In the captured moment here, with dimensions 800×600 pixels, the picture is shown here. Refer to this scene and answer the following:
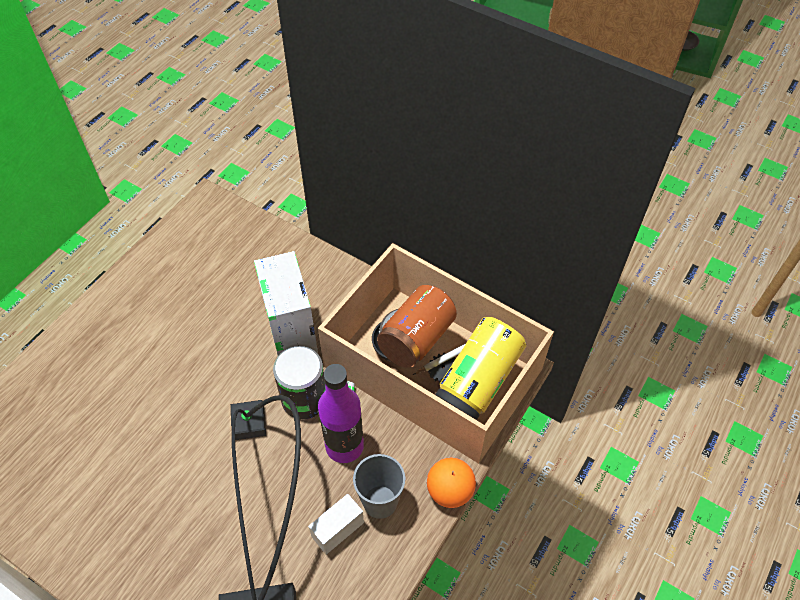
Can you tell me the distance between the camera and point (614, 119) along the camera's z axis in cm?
127.3

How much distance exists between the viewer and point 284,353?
121.3 centimetres

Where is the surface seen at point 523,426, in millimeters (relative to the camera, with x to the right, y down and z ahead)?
(320, 328, 2079)

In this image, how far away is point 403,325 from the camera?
1.187 meters

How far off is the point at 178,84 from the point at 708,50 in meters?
1.889

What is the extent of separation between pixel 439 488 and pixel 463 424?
97mm

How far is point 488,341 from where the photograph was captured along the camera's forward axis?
3.848ft

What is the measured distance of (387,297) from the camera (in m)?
1.400

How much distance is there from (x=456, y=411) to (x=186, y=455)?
16.83 inches

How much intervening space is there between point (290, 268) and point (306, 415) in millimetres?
233

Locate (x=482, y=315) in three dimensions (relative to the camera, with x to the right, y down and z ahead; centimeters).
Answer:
(13.4, 2.5, 130.1)

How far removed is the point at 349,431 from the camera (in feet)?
3.752

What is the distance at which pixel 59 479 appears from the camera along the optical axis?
121.5 centimetres

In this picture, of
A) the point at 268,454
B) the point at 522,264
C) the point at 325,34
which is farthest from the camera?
the point at 522,264

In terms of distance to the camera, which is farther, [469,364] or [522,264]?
[522,264]

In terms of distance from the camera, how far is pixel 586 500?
6.462 feet

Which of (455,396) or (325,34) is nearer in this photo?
(455,396)
